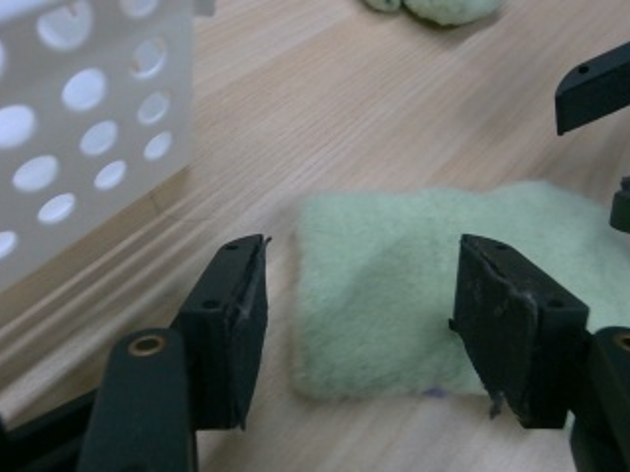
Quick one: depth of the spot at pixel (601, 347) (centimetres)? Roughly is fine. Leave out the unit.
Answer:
6
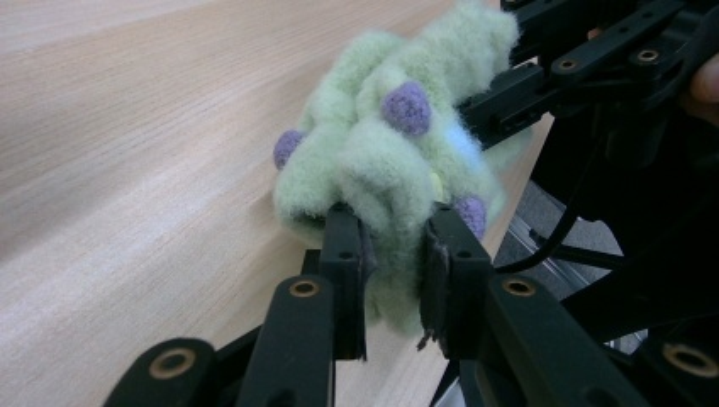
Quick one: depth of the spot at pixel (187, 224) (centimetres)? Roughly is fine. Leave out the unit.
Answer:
12
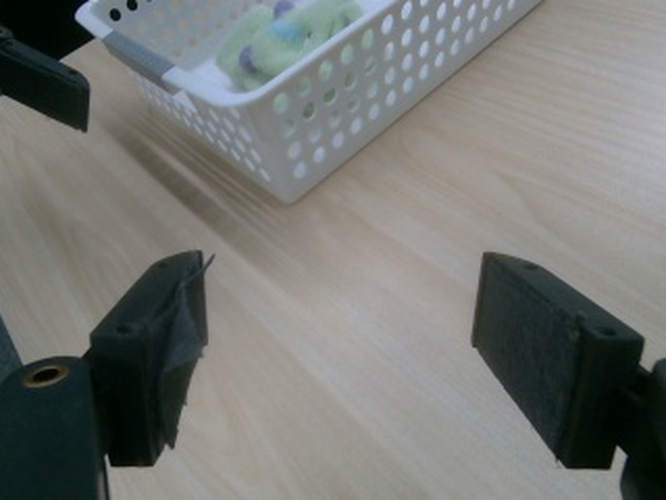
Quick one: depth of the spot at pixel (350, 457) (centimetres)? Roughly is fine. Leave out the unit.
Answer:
18
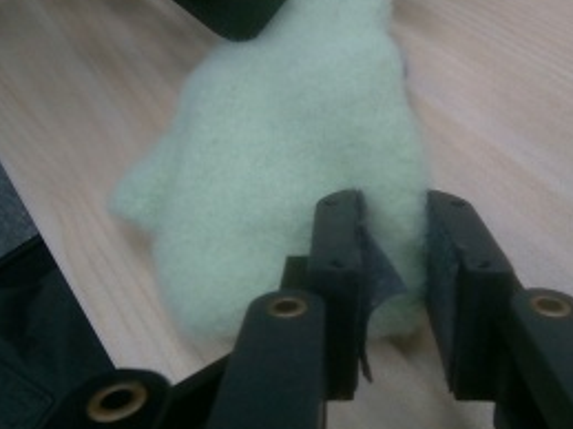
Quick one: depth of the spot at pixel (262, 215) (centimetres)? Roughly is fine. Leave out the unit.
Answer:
10
